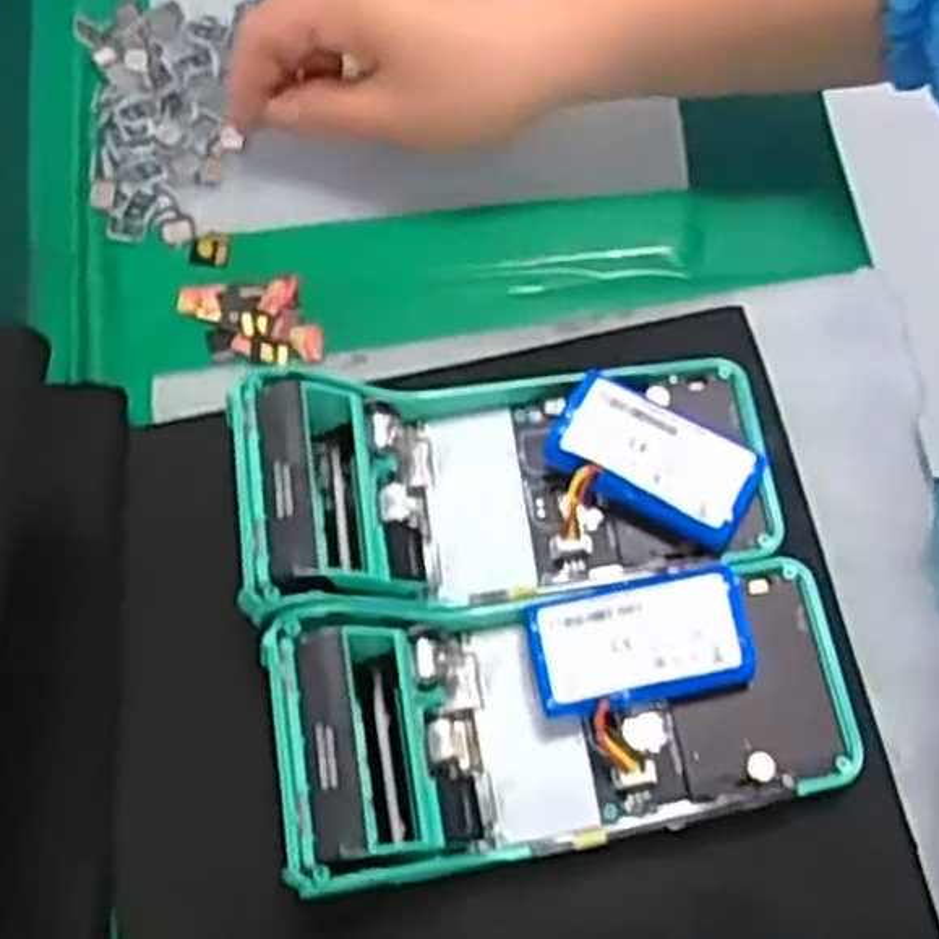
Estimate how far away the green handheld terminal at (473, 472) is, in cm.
37.0
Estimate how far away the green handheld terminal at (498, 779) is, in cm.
34.2
